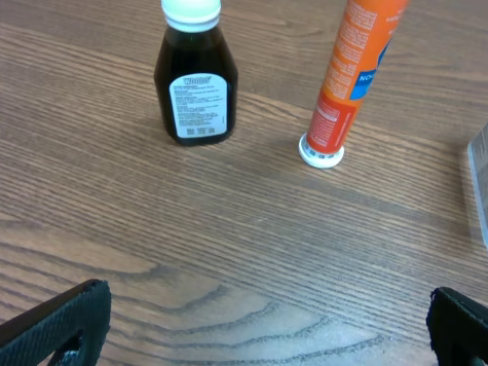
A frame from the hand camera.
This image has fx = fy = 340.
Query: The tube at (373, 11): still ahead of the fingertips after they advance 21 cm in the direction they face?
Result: no
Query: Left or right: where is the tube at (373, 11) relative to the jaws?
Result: Right, as far as I can tell.
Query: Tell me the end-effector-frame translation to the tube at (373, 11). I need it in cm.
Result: The hand-frame displacement from the fingertips to the tube at (373, 11) is 5 cm right, 8 cm up and 10 cm forward.
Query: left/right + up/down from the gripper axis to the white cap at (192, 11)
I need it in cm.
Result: It's 4 cm left and 8 cm up in the gripper's frame.
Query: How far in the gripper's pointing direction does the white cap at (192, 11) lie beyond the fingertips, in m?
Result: 0.12 m ahead.
